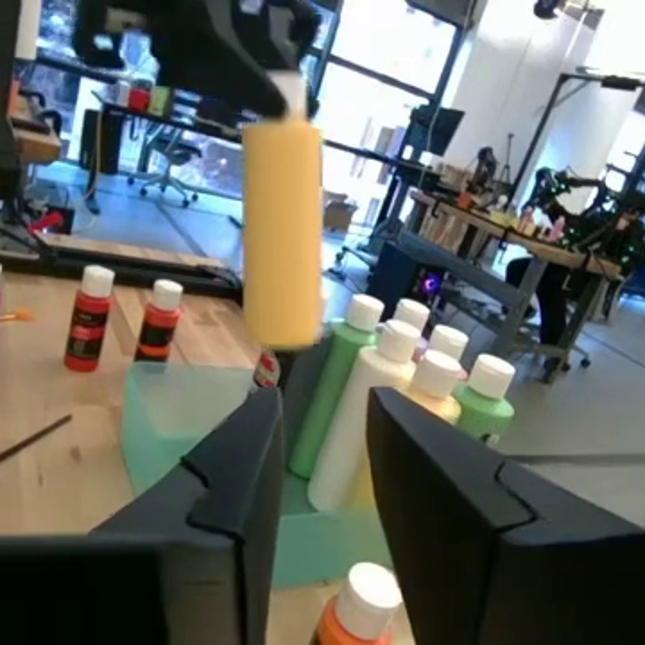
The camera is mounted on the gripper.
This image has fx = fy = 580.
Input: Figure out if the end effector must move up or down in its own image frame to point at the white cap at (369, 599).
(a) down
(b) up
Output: (a) down
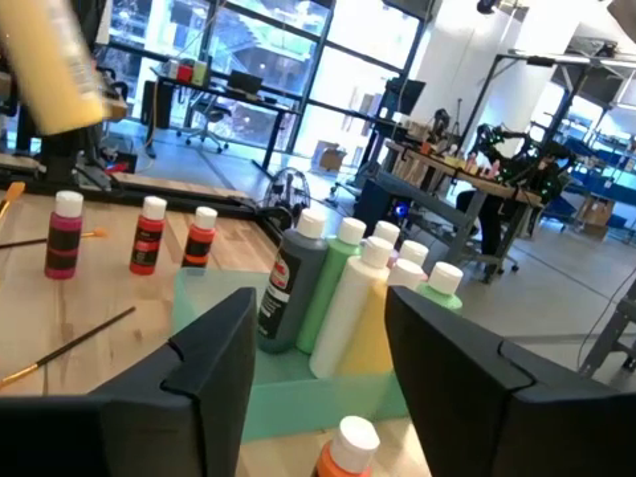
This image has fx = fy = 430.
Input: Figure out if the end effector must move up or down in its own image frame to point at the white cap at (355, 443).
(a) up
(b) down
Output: (b) down
